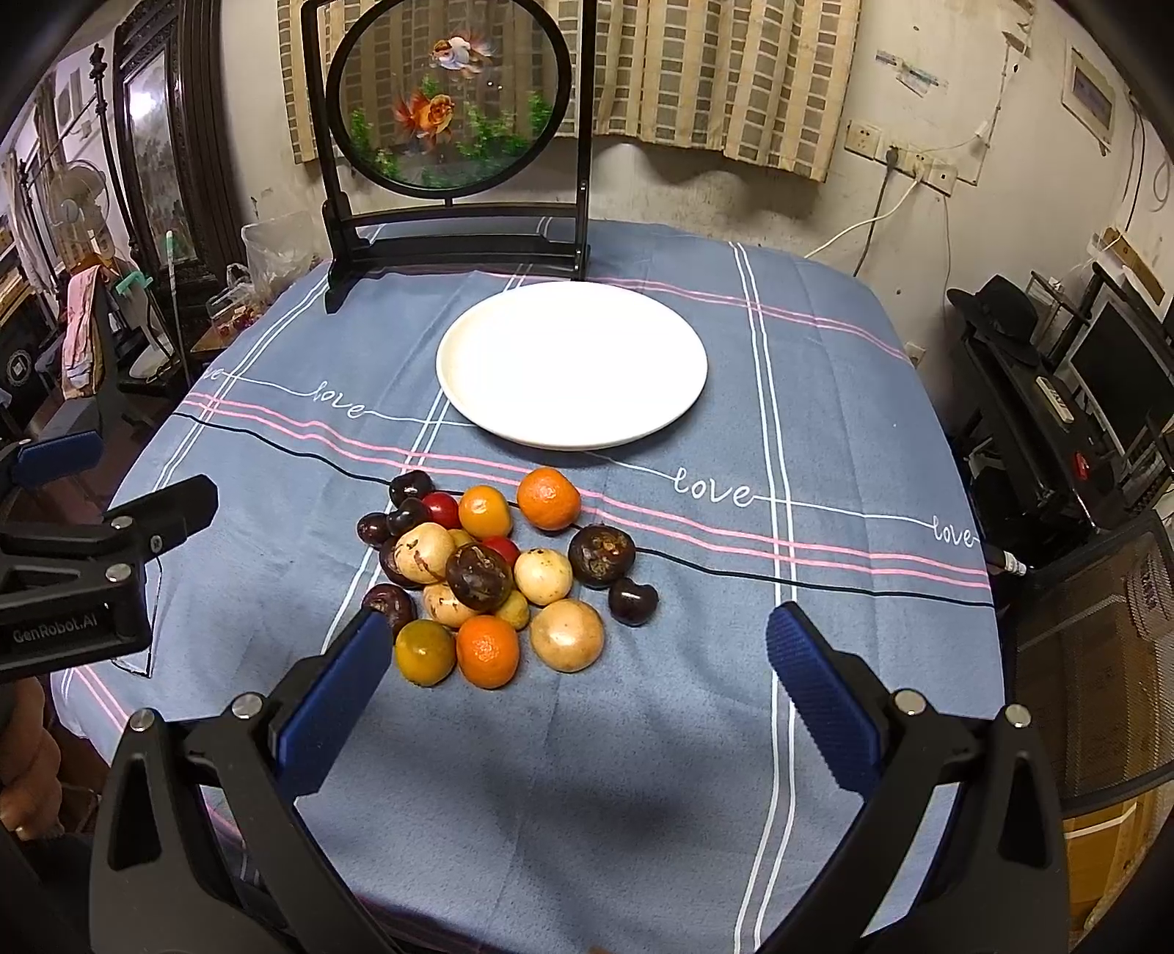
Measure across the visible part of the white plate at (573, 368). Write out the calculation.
Actual size ≈ 25.4 cm
Edges: (435, 365), (707, 365)
Size in pixels = 707 - 435 = 272 px
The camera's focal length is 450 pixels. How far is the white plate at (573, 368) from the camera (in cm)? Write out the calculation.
Distance = focal length * actual size / size in pixels = 450 * 25.4 / 272 = 42.0 cm
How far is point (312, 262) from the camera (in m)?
1.06
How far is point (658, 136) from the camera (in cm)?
78.7
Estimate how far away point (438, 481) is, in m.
0.35
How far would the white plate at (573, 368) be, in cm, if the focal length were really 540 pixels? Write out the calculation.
Distance = focal length * actual size / size in pixels = 540 * 25.4 / 272 = 50.4 cm
